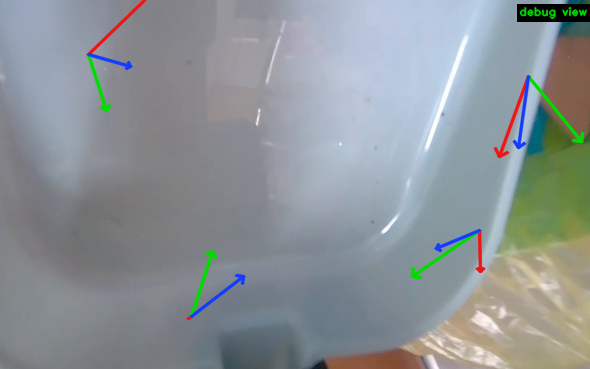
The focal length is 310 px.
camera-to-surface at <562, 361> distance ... 0.14 m
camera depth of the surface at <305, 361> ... 0.08 m
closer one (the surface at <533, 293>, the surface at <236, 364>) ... the surface at <236, 364>
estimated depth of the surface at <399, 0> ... 0.07 m
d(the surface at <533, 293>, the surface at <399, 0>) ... 0.12 m
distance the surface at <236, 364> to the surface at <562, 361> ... 0.14 m
